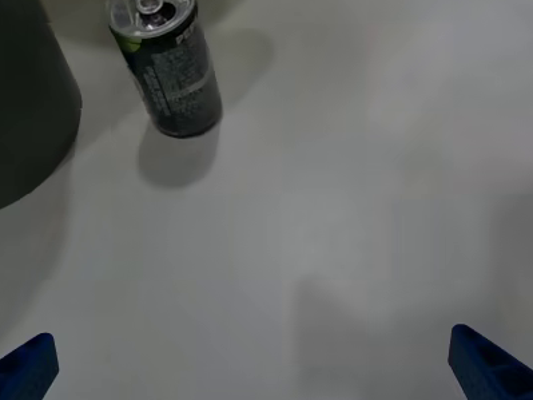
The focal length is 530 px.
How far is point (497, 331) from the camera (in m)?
0.29
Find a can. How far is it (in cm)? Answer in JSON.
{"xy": [159, 28], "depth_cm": 28.5}
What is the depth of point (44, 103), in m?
0.34
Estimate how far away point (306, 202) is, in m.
0.34
